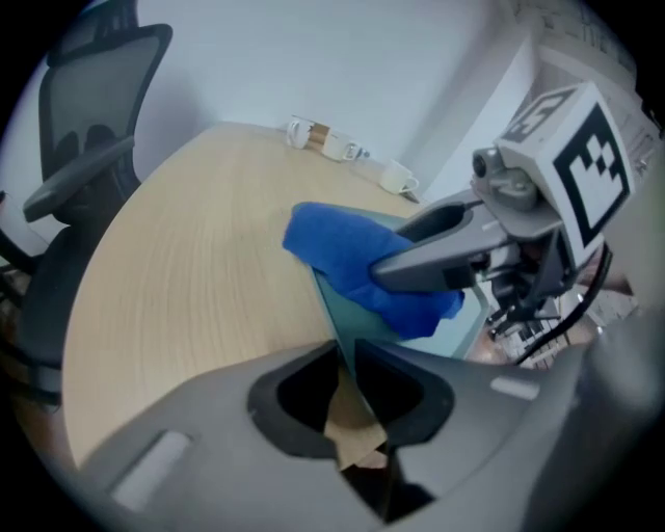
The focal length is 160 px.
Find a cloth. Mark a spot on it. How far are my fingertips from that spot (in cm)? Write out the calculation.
Where the fingertips would meet: at (346, 336), depth ≈ 11.0 cm
Cloth: at (338, 242), depth ≈ 12.0 cm
Ahead = object depth − fingertip depth = 12.0 − 11.0 = 1.0 cm
Right of the fingertips ≈ -0.6 cm
Down from the fingertips ≈ -7.1 cm
Total distance = √(ahead² + right² + down²) = √(1.0² + (-0.6)² + (-7.1)²) = 7.2 cm
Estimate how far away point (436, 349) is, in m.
0.144
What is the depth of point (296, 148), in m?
0.418
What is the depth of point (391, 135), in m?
0.799
